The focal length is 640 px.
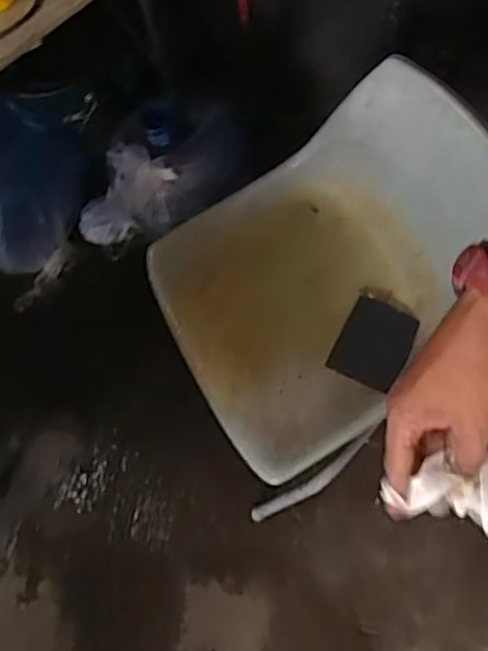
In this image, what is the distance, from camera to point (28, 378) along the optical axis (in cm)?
149.3

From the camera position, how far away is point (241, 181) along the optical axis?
3.925 ft

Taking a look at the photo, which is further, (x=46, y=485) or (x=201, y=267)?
(x=46, y=485)

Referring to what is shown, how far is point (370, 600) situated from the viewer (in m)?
1.374

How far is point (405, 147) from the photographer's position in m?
0.917

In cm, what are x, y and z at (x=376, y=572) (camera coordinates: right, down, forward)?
(26.5, 44.4, 137.5)

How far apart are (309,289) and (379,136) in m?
0.332

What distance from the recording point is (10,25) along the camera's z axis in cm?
89.2

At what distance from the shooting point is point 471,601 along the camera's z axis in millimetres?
1335

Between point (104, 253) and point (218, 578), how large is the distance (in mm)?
723

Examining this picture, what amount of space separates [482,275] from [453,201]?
1.590 feet

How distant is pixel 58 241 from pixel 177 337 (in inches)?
20.18

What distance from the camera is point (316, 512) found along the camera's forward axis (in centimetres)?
140.3

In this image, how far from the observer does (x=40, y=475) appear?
1522mm

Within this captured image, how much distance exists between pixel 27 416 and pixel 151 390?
10.44 inches

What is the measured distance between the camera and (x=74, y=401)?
1511mm

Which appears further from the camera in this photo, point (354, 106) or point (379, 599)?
point (379, 599)

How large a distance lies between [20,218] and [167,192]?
379mm

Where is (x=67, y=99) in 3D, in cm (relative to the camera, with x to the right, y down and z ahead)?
(-36.4, -47.5, 131.3)

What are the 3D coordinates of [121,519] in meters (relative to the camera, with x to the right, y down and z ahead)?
(-0.234, 0.358, 1.497)

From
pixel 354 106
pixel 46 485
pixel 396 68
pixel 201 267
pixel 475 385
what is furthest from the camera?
pixel 46 485

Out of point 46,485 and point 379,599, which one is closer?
point 379,599

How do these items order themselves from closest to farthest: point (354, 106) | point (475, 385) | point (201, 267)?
point (475, 385), point (354, 106), point (201, 267)
